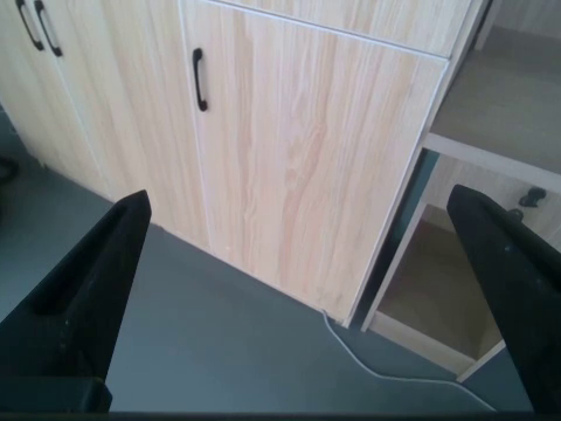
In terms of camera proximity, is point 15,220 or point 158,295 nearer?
point 158,295

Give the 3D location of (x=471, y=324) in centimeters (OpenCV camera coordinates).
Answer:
(48.4, 29.2, 99.4)

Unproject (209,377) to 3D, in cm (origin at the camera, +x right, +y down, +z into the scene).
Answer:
(-18.8, 44.1, 99.1)

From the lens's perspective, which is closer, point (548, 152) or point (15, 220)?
point (548, 152)

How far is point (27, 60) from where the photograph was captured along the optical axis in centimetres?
97.3

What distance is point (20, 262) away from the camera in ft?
3.945

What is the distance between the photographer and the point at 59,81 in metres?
0.963

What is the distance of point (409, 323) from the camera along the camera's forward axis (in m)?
0.993

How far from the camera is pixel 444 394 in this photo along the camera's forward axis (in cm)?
100.1

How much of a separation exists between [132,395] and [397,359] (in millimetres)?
708

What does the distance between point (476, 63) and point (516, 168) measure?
0.272m

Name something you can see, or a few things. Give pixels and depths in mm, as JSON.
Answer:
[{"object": "floor", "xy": [237, 350], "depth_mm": 1041}, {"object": "cupboard doors", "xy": [285, 105], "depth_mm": 671}]

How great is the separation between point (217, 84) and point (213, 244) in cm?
52.7

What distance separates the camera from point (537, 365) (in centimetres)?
8.8

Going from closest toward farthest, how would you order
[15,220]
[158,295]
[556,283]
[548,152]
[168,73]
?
[556,283]
[548,152]
[168,73]
[158,295]
[15,220]

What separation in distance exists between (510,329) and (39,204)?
1.575 meters

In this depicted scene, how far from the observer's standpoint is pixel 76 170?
49.18 inches

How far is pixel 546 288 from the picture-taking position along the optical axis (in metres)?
0.086
